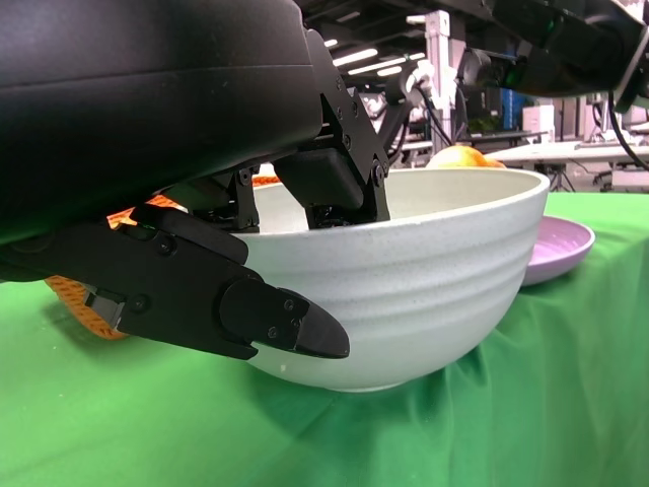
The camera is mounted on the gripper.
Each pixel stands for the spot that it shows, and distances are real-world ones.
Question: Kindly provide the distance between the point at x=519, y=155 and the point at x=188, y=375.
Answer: 159.2 cm.

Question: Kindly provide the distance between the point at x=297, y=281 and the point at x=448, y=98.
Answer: 283.8 cm.

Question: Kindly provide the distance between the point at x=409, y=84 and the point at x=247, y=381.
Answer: 221.6 cm.

